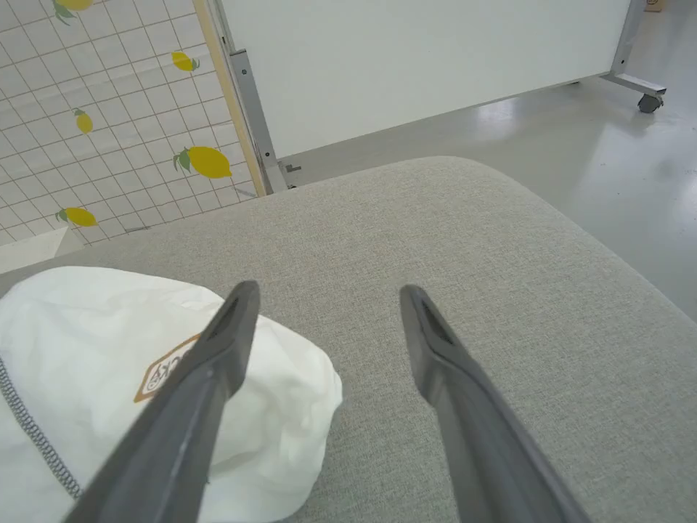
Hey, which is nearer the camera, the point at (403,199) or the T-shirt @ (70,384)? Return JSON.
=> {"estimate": "T-shirt @ (70,384)"}
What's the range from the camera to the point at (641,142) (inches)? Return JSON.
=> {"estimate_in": 42}
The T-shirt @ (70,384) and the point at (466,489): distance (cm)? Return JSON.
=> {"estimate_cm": 17}
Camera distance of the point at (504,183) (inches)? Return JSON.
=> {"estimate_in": 15}
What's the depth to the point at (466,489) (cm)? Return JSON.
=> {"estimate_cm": 7}
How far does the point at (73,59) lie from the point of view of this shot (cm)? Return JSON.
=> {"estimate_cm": 59}
